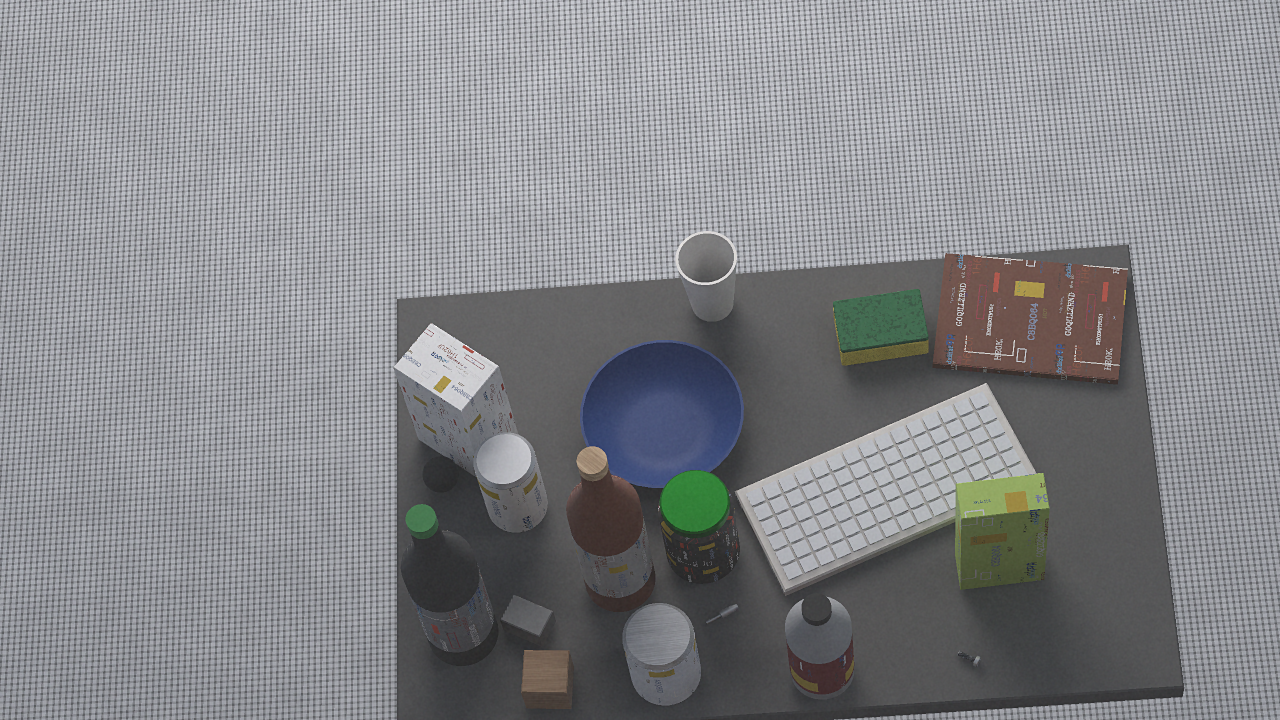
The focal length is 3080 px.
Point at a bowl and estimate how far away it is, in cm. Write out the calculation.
Position in the image: (662, 411)
Endpoints: (584, 438), (738, 386)
Apparent span = √((738 - 584)² + (438 - 386)²) = 163 px
True span ≈ 17.7 cm
Distance = focal length · true span / apparent span = 3080 · 17.7 / 163 = 334.5 cm
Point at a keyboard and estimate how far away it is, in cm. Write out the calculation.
Position in the image: (879, 488)
Endpoints: (759, 543), (1013, 433)
Apparent span = √((1013 - 759)² + (543 - 433)²) = 277 px
True span ≈ 30.0 cm
Distance = focal length · true span / apparent span = 3080 · 30.0 / 277 = 333.6 cm
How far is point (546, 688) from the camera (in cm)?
319.3
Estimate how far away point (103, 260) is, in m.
4.312
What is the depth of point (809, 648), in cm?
310.2
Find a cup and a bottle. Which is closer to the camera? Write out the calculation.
Cup: pixel (708, 273), depth ≈ 342.1 cm
Bottle: pixel (609, 536), depth ≈ 310.7 cm
Comparison: 310.7 < 342.1
Closer: bottle
